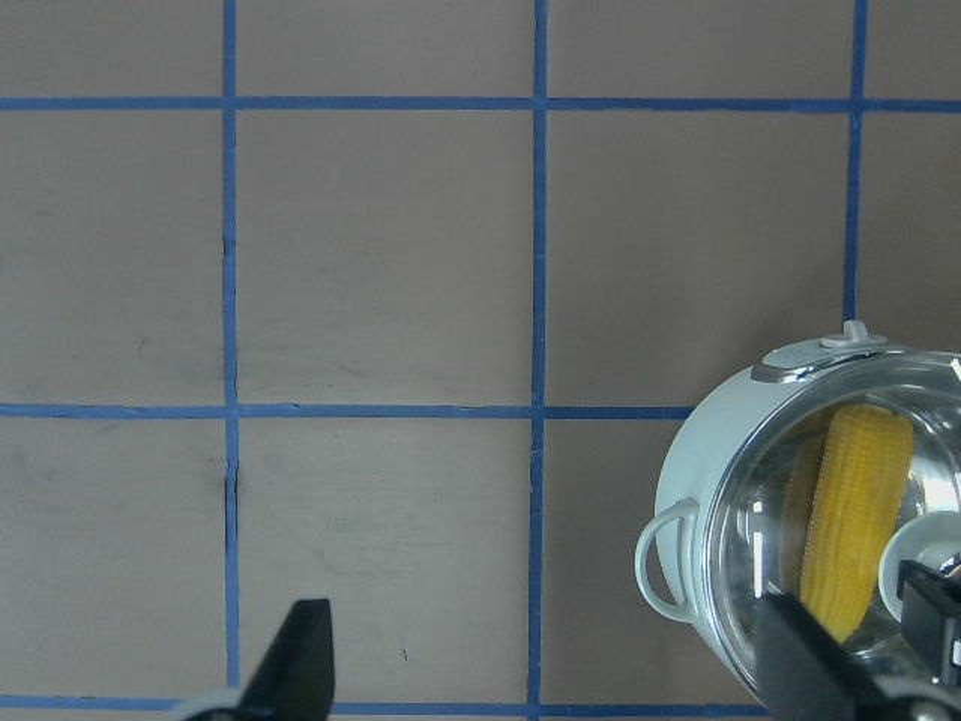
<question>If the gripper were to line up with the pot near (x=689, y=466), would it shift left or right?</question>
<answer>right</answer>
<question>With 20in more along my pointing direction, would I still be short of the pot near (x=689, y=466)?</question>
<answer>no</answer>
